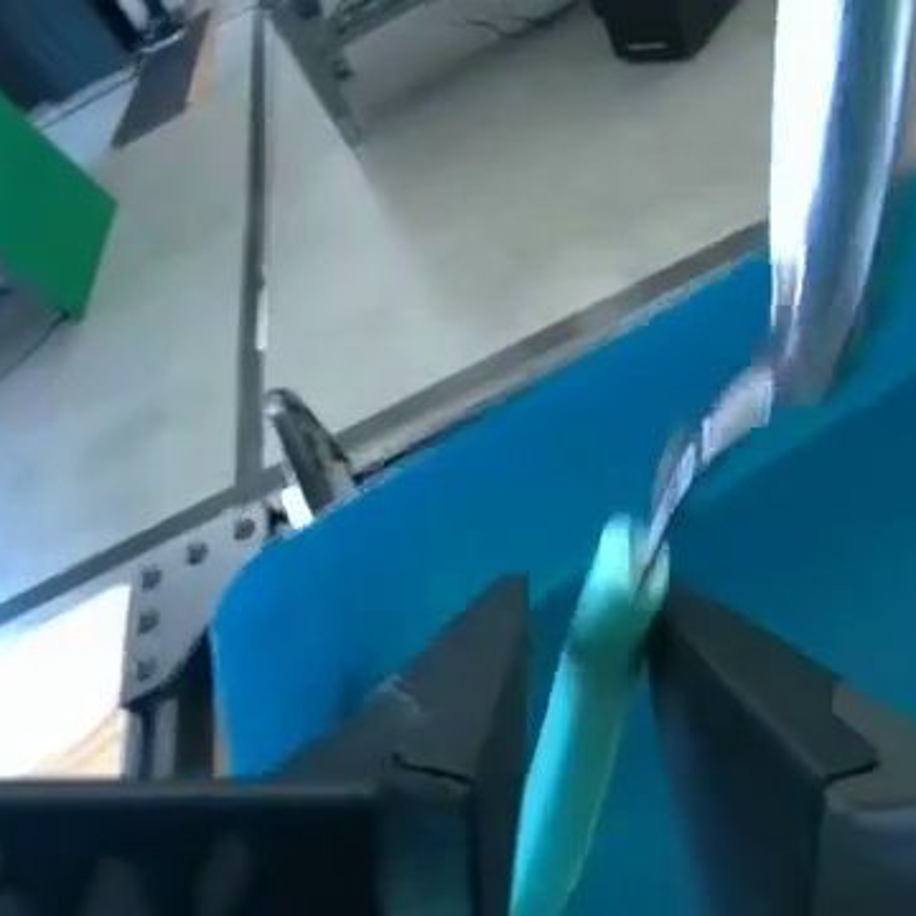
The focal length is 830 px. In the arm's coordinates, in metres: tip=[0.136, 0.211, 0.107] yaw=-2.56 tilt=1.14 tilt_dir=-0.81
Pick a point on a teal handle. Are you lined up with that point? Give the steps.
Teal handle: pixel (578, 726)
Going straight down, the gripper lands at: (589, 609)
Error right in the picture ≈ -0.004 m
Error up in the picture ≈ -0.014 m
Picture right, in the arm's axes = (cos(yaw), sin(yaw)) = (cos(-2.56), sin(-2.56)) = (-0.836, -0.549)
Picture up, in the arm's axes = (-sin(yaw), cos(yaw)) = (0.549, -0.836)
Move = error right × picture right + error up × picture up = -0.004 × (-0.836, -0.549) + (-0.014) × (0.549, -0.836) = (-0.004, 0.014) m
Goal = tip + move = (0.136, 0.211) + (-0.004, 0.014) = (0.132, 0.225) m
Distance to move = √((-0.004)² + 0.014²) = 0.015 m
Lined up (within 0.02 m)? 0.015 < 0.02, so yes
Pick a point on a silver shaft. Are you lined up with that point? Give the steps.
Silver shaft: pixel (840, 176)
Going straight down, the gripper lands at: (589, 609)
Error right in the picture ≈ 0.039 m
Error up in the picture ≈ 0.012 m
Picture right, in the arm's axes = (cos(yaw), sin(yaw)) = (cos(-2.56), sin(-2.56)) = (-0.836, -0.549)
Picture up, in the arm's axes = (-sin(yaw), cos(yaw)) = (0.549, -0.836)
Move = error right × picture right + error up × picture up = 0.039 × (-0.836, -0.549) + 0.012 × (0.549, -0.836) = (-0.026, -0.031) m
Goal = tip + move = (0.136, 0.211) + (-0.026, -0.031) = (0.110, 0.180) m
Distance to move = √((-0.026)² + (-0.031)²) = 0.040 m
Lined up (within 0.02 m)? 0.040 ≥ 0.02, so no
